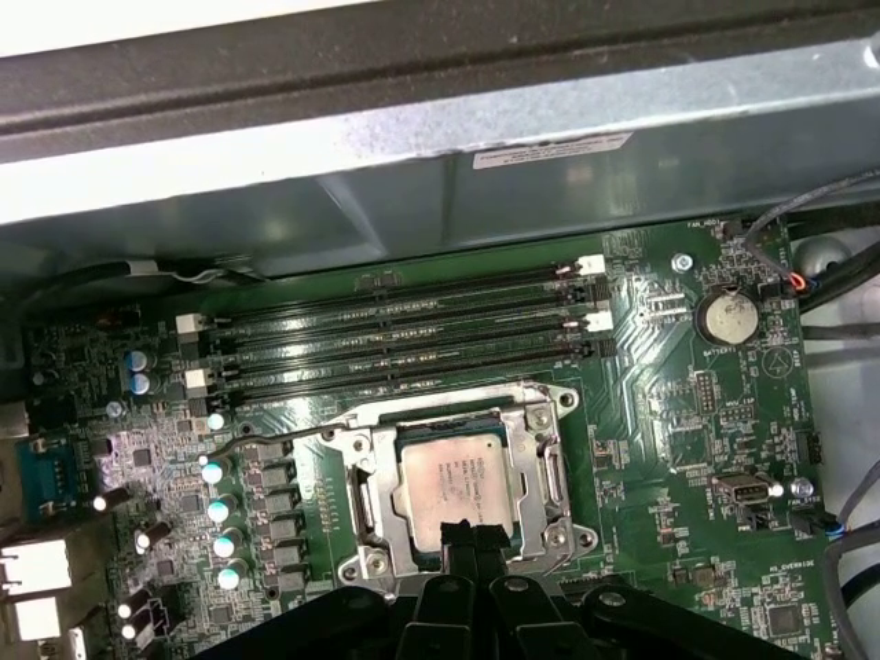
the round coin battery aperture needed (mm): 23
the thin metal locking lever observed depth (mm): 211
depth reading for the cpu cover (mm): 207
